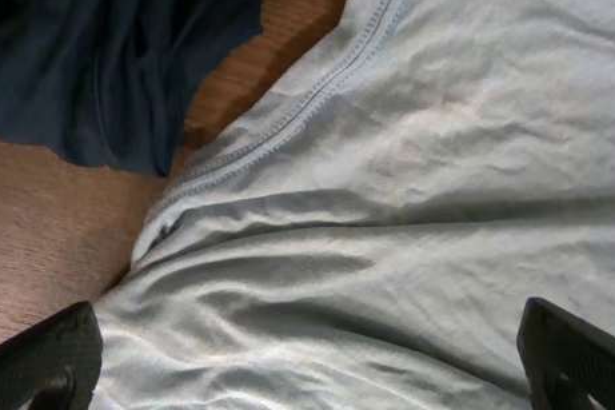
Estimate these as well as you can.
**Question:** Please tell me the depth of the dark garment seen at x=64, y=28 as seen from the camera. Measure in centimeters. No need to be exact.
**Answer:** 14

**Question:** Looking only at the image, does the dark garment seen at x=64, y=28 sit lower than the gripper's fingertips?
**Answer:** no

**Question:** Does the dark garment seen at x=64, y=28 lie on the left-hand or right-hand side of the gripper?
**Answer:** left

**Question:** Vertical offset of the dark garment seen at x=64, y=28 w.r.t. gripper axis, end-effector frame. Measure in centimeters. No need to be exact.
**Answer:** 5 up

